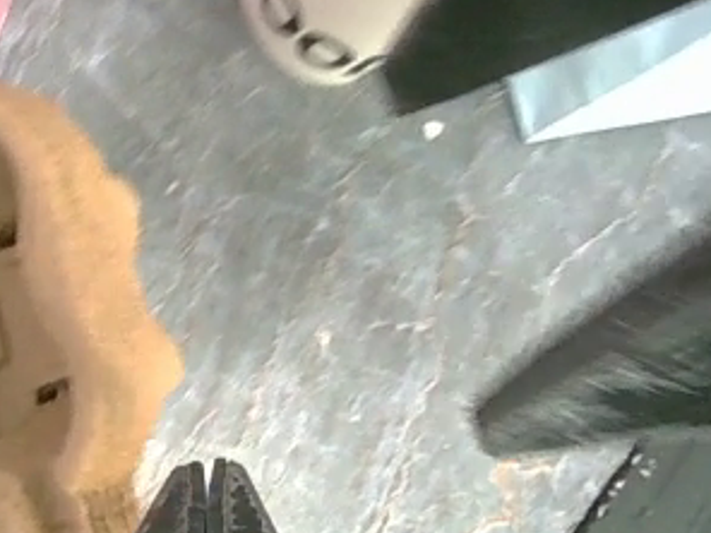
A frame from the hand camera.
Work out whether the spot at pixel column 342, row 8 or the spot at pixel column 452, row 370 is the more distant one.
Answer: spot at pixel column 452, row 370
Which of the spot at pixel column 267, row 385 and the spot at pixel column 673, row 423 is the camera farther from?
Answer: spot at pixel column 267, row 385
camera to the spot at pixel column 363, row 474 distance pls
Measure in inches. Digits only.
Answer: 12.8
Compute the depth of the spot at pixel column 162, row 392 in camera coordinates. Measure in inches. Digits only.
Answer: 8.1
